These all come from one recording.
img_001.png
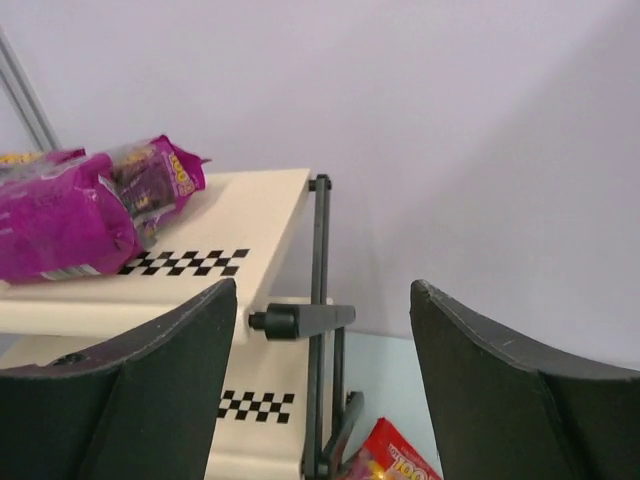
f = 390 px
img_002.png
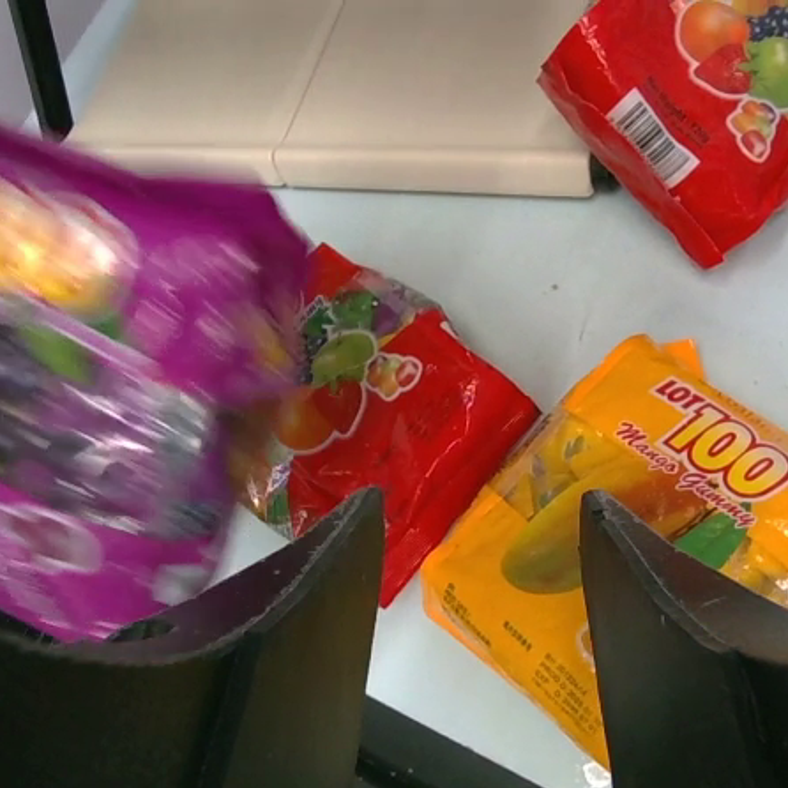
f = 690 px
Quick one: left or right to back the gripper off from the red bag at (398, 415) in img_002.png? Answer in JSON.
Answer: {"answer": "right"}
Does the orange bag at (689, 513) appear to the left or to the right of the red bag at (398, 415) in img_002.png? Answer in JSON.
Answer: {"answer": "right"}
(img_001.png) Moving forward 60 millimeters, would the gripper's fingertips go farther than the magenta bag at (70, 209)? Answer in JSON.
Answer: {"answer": false}
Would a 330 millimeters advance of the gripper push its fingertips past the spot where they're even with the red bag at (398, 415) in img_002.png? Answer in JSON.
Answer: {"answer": true}
